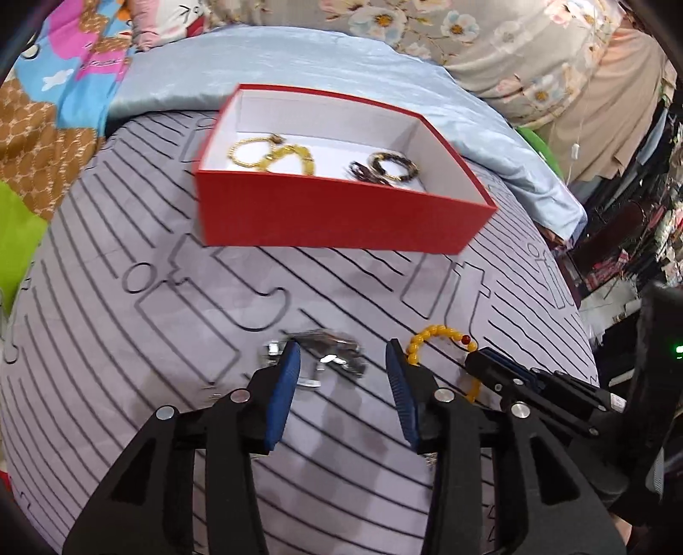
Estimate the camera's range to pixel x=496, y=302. Around 22.1 cm.
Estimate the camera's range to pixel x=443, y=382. Around 16.6 cm.
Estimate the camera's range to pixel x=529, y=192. Around 44.3 cm.
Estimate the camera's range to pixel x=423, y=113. Around 37.6 cm.
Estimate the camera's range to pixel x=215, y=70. Around 28.9 cm.
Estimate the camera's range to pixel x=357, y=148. Around 29.7 cm.
